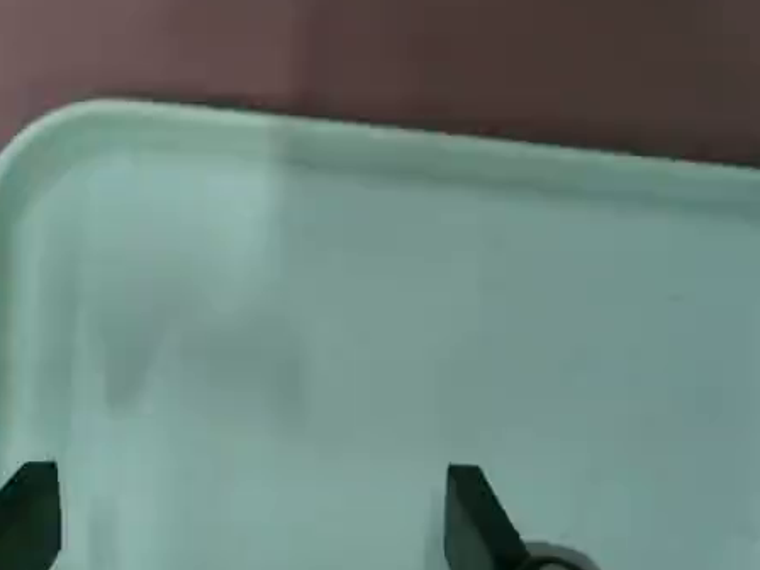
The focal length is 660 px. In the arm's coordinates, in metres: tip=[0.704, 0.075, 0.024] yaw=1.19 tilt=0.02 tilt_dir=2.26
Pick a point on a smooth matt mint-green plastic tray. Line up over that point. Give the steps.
Smooth matt mint-green plastic tray: at (251, 319)
Where the gripper would land: (262, 433)
Gap right in the image ~ -0.002 m
Gap up in the image ~ 0.032 m
Image right, in the arm's axes = (cos(yaw), sin(yaw)) = (cos(1.19), sin(1.19)) = (0.372, 0.928)
Image up, in the arm's axes = (-sin(yaw), cos(yaw)) = (-0.928, 0.372)
Move = gap right * image right + gap up * image up = -0.002 * (0.372, 0.928) + 0.032 * (-0.928, 0.372) = (-0.030, 0.010) m
Target = tip + move = (0.704, 0.075) + (-0.030, 0.010) = (0.674, 0.085) m
Length of the move = sqrt((-0.030)**2 + 0.010**2) = 0.032 m
Lined up before the move (within 0.02 m)? 0.032 >= 0.02, so no
